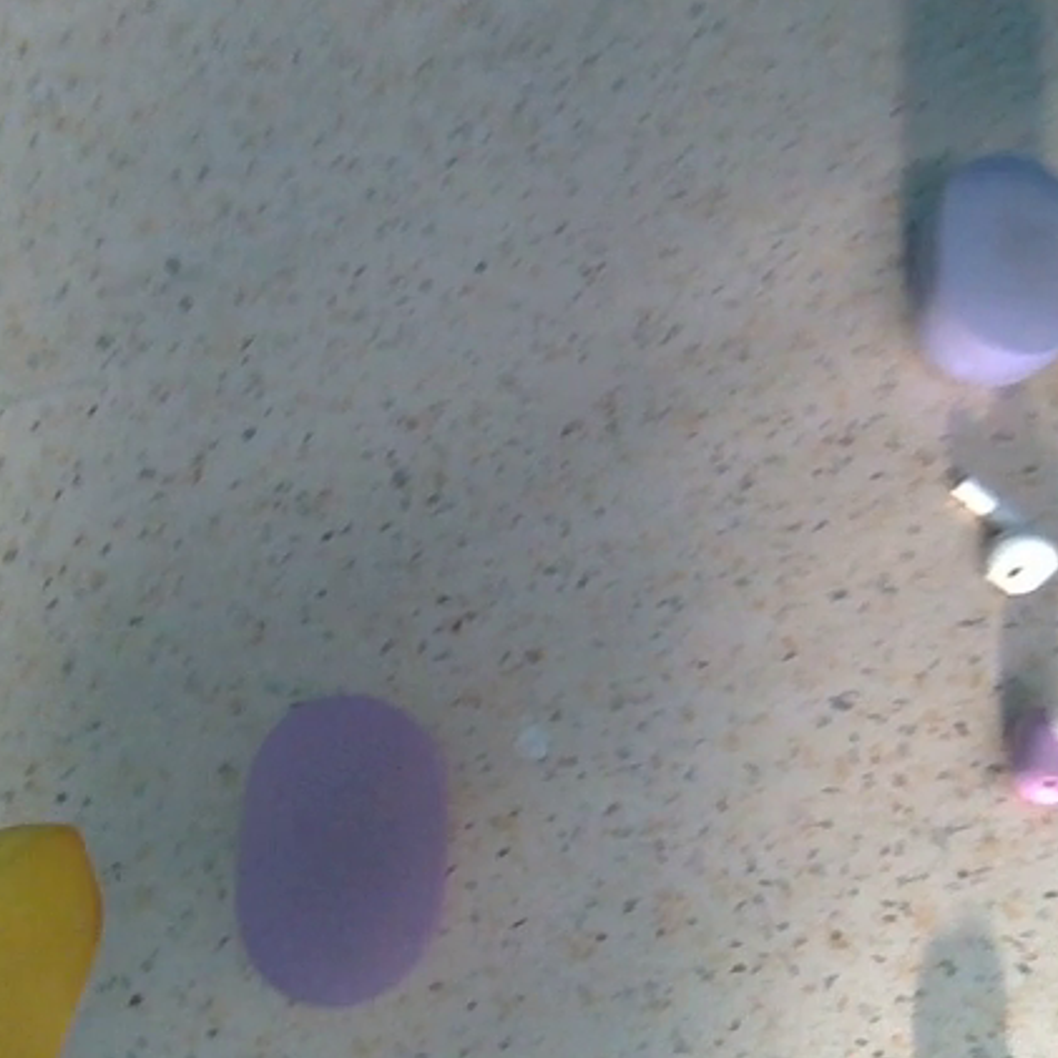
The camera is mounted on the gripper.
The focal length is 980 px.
Is the pixel column number of the pink earbud @ <1049, 760> higher than that of the image's centre column? Answer: yes
To find the flat purple case @ <343, 850> in a copy of this photo flipped top-to-bottom, should you look on the left or right? Answer: left
